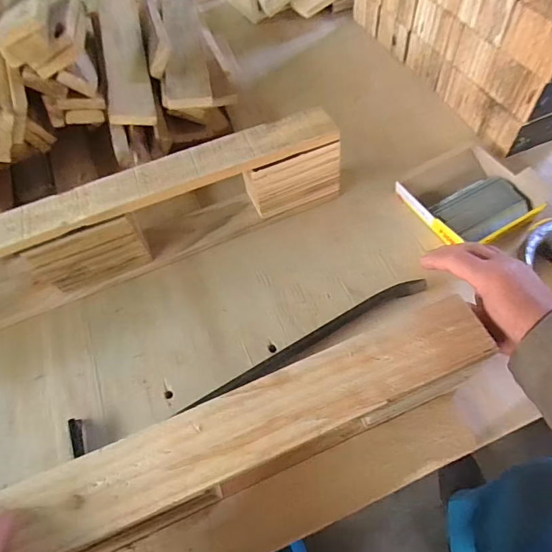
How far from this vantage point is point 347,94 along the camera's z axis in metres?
0.695

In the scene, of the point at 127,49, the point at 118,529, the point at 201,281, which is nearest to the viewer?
the point at 118,529

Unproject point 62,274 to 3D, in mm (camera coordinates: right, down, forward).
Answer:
(-258, -1, 515)

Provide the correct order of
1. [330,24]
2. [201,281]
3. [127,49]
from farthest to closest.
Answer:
[330,24] → [127,49] → [201,281]

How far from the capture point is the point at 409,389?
0.341 m

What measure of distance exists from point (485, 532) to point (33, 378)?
63.2cm

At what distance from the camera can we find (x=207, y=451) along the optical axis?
0.328 metres

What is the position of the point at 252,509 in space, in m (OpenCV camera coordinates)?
(-0.022, 0.220, 0.393)

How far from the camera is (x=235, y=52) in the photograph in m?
0.804

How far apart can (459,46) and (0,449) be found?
0.784 meters

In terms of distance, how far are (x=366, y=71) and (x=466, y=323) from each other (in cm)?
53.7

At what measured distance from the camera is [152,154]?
58.9cm

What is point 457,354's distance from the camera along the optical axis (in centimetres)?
35.0

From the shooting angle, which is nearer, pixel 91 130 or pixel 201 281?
pixel 201 281

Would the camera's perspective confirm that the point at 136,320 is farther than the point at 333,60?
No

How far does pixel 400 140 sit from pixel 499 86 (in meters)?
0.144

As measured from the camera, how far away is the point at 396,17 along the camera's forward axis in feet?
2.303

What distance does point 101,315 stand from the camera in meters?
0.536

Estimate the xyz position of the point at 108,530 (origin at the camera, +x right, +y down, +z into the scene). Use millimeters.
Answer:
(-122, 185, 308)

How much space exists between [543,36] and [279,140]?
1.088ft

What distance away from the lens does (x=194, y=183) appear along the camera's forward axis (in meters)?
0.482

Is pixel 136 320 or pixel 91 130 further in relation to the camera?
pixel 91 130

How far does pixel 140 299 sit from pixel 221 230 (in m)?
0.140
